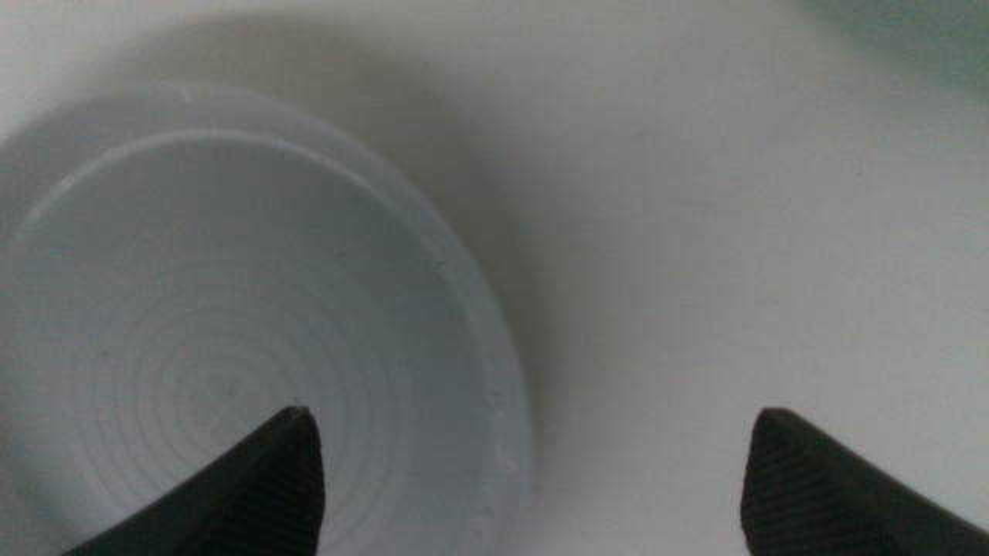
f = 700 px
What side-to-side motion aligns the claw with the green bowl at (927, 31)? right: 9.9cm
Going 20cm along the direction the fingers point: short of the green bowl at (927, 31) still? no
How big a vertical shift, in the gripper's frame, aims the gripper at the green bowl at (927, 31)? up: 6.8cm
